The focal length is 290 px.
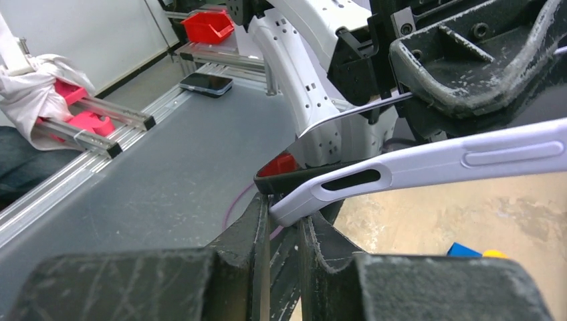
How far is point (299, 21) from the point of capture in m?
0.33

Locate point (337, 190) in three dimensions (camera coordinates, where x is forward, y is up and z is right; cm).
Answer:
(10.1, -0.9, 1.7)

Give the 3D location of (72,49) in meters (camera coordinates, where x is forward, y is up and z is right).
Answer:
(2.141, 0.862, -1.616)

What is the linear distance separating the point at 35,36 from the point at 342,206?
2.47 m

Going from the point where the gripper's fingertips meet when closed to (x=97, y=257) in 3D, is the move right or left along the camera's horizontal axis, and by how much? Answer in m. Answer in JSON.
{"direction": "left", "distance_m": 0.021}

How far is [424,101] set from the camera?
0.11 metres

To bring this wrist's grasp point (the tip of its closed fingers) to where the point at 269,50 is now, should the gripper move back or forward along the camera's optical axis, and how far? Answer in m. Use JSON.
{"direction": "forward", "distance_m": 0.285}

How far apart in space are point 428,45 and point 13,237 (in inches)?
27.86

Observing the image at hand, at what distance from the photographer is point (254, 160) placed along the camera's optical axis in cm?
61.0

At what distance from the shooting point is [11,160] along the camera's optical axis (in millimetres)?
743

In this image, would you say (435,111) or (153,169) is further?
(153,169)

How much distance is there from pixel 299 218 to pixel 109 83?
2.93 meters

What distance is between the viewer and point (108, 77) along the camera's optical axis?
246.4cm

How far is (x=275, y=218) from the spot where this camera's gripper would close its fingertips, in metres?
0.03

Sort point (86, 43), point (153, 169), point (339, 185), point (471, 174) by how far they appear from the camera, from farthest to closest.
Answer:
point (86, 43) → point (153, 169) → point (339, 185) → point (471, 174)

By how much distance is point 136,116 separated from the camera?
2.352 ft

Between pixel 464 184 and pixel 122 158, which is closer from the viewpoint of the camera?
pixel 464 184

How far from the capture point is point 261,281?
0.241 ft

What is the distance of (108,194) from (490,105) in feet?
2.13

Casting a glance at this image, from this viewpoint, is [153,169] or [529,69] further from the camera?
[153,169]

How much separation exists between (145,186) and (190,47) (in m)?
0.78

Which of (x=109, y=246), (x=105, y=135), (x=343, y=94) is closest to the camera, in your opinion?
(x=343, y=94)

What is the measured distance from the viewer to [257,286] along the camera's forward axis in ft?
0.22

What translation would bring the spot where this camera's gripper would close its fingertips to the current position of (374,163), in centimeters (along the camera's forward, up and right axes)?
(-5.9, 2.6, 2.8)

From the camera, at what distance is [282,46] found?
422 mm

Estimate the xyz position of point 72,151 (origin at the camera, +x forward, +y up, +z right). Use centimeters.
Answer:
(76.0, 3.5, -57.3)

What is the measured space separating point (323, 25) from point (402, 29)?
16.7 cm
